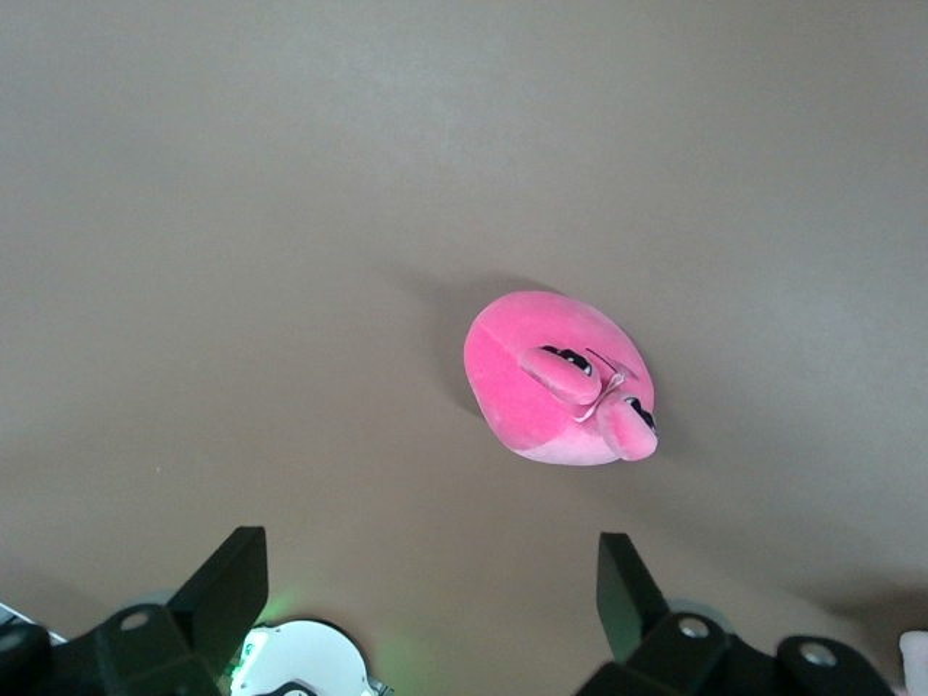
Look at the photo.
Q: in the gripper's frame, how should the end effector translate to align with the pink toy at (558, 377) (meters)? Tell me briefly.
Answer: Roughly 0.075 m to the right and 0.024 m up.
Along the approach direction, how far must the gripper still advance to reach the pink toy at (558, 377) (meters)? Tell me briefly.
Answer: Approx. 0.244 m.
